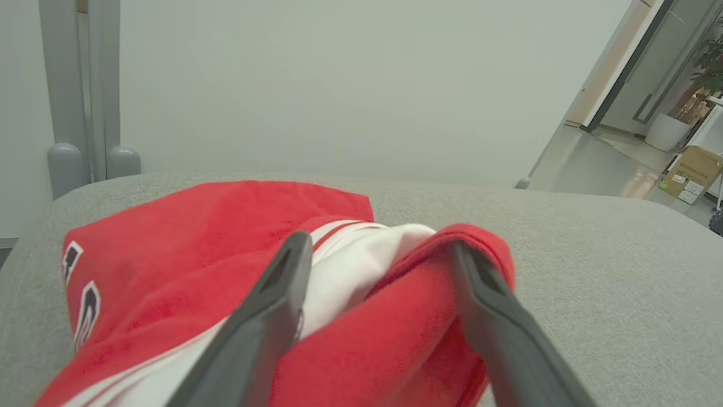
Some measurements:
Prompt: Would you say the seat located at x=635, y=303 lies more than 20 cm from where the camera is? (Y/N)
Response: Y

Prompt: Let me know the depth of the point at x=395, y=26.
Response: ~60.5 cm

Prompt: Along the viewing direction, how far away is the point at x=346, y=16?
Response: ~56.3 cm

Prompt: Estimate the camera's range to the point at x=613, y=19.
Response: ~81.4 cm

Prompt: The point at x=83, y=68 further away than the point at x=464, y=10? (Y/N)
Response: N

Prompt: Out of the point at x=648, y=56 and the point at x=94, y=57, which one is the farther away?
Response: The point at x=648, y=56

